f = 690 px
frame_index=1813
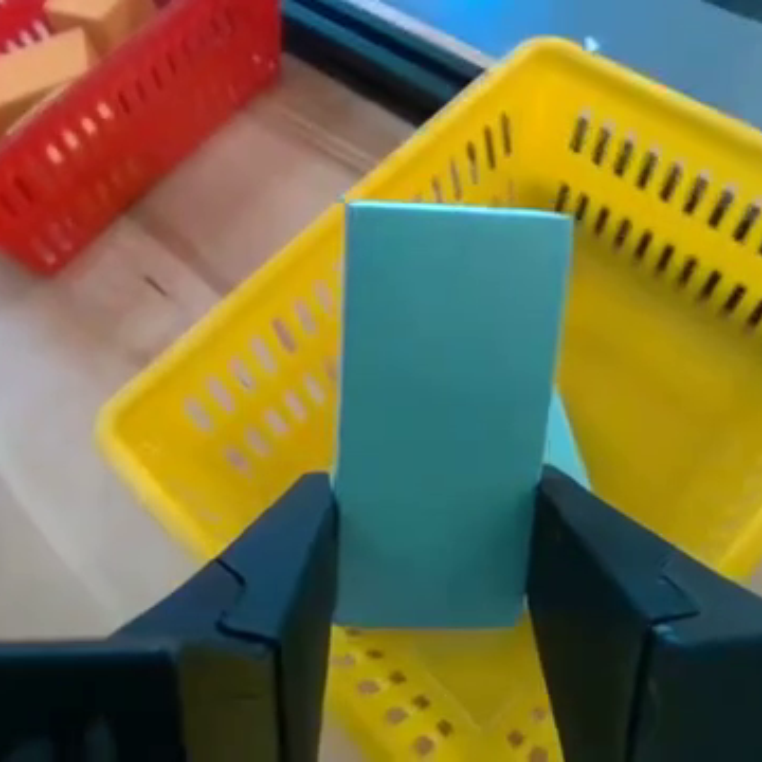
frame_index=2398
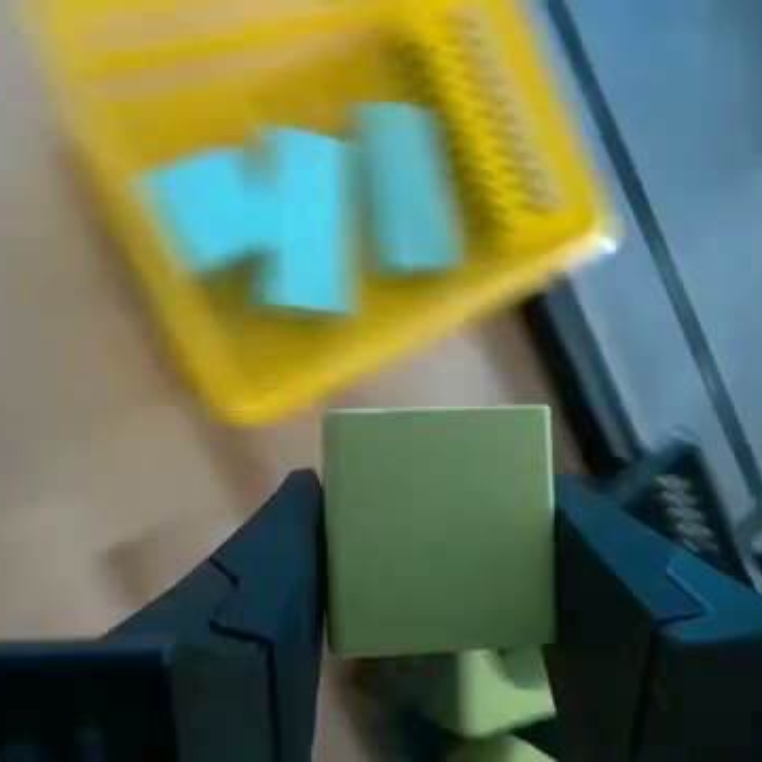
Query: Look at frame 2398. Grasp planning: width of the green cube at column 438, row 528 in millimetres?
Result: 28 mm
